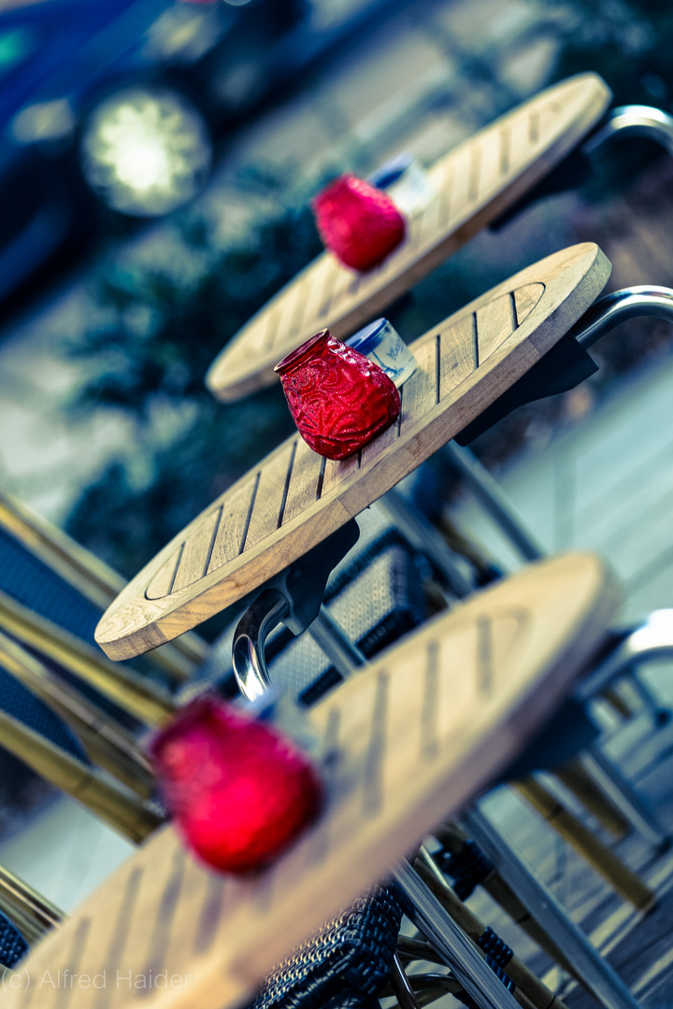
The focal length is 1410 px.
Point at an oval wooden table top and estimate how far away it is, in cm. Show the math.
Location: (358, 480)
Edges: (104, 650), (605, 259)
Apparent size = √((605 - 104)² + (650 - 259)²) = 636 px
Real size ≈ 56.3 cm
Distance from the camera = focal length · real size / apparent size = 1410 · 56.3 / 636 = 124.8 cm
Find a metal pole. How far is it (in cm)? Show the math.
Location: (493, 500)
Edges: (449, 442), (537, 559)
Apparent size = √((537 - 449)² + (559 - 442)²) = 146 px
Real size ≈ 18.7 cm
Distance from the camera = focal length · real size / apparent size = 1410 · 18.7 / 146 = 180.6 cm
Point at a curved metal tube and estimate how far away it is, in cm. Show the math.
Location: (256, 642)
Edges: (245, 698), (268, 589)
Apparent size = √((268 - 245)² + (698 - 589)²) = 111 px
Real size ≈ 9.5 cm
Distance from the camera = focal length · real size / apparent size = 1410 · 9.5 / 111 = 120.7 cm
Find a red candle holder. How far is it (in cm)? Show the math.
Location: (233, 784)
Edges: (177, 716), (286, 846)
Apparent size = √((286 - 177)² + (846 - 716)²) = 170 px
Real size ≈ 11.1 cm
Distance from the camera = focal length · real size / apparent size = 1410 · 11.1 / 170 = 92.1 cm
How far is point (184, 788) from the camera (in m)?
0.924
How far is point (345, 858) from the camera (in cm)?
87.6
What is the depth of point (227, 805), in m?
0.916
